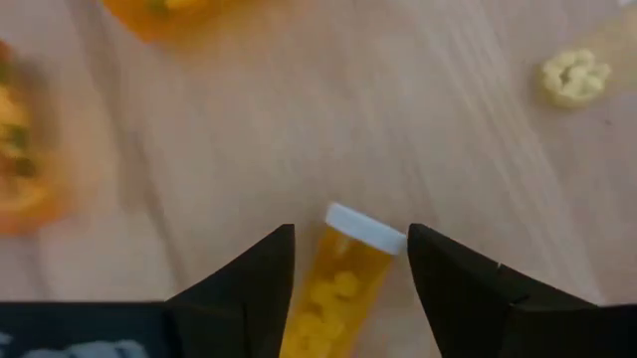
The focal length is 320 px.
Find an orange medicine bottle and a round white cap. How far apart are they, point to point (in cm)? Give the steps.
Orange medicine bottle: at (317, 317), depth ≈ 11.0 cm
Round white cap: at (354, 224), depth ≈ 9.8 cm
Difference in the image plane ≈ 3.5 cm
Depth difference = 11.0 - 9.8 = 1.2 cm
Straight-line distance = sqrt(difference in the image plane^2 + depth difference^2) = sqrt(3.5^2 + 1.2^2) = 3.7 cm
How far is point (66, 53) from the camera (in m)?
0.12
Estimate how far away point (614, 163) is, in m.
0.12
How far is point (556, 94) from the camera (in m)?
0.12
